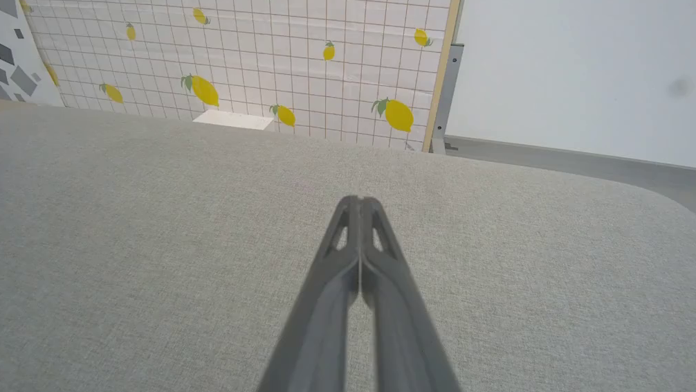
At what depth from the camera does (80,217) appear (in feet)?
0.969

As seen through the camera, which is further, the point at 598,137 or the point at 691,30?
the point at 598,137

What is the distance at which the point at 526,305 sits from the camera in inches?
10.50

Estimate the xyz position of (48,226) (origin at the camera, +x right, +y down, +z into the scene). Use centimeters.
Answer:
(-25.6, 2.6, 28.5)

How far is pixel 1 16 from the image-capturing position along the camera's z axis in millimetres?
903

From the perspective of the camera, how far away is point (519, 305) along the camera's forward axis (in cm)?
26.7

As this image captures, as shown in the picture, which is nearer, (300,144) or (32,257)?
(32,257)

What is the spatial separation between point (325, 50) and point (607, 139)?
0.828 meters

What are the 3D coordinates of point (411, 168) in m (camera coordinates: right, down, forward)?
(0.076, -0.032, 0.403)

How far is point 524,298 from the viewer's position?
0.273 metres

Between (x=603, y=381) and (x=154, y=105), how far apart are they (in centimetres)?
114.1

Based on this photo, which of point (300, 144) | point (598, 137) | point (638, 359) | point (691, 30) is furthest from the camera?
point (598, 137)

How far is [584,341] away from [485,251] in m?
0.095

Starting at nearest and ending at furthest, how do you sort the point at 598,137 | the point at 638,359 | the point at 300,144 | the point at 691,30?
1. the point at 638,359
2. the point at 300,144
3. the point at 691,30
4. the point at 598,137

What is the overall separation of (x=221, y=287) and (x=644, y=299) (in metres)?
0.342

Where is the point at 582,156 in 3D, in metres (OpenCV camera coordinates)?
(0.695, -0.115, 0.993)

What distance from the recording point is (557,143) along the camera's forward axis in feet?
3.216

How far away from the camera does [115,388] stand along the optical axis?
19.9cm

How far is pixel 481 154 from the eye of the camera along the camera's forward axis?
3.388 ft

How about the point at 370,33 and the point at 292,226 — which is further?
the point at 370,33

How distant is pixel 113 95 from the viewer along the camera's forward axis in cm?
100.5

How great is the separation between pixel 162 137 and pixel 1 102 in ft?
3.986

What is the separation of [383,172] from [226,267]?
200 millimetres
